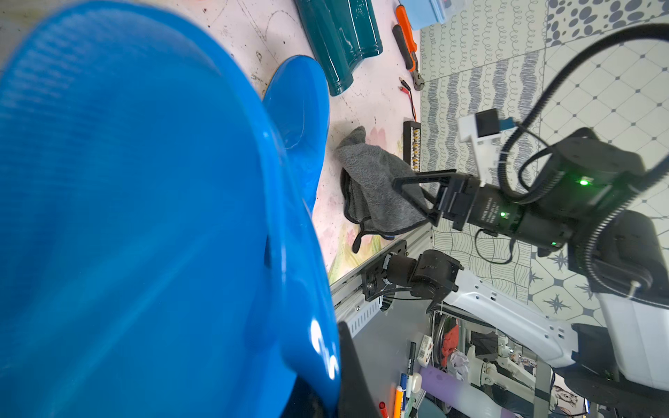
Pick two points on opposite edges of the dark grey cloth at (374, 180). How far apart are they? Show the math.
Real size: about 18.8 cm
Edges: (359, 126), (391, 238)
Size in pixels = sqrt((391 - 359)^2 + (238 - 126)^2) = 116 px
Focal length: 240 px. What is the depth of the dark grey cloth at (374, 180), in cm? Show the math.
Depth = focal length * real size / size in pixels = 240 * 18.8 / 116 = 38.9 cm
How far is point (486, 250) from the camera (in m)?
0.686
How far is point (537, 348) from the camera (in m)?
0.395
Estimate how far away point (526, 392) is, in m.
1.019
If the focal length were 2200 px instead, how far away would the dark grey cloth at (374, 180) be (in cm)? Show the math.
Depth = focal length * real size / size in pixels = 2200 * 18.8 / 116 = 356.6 cm
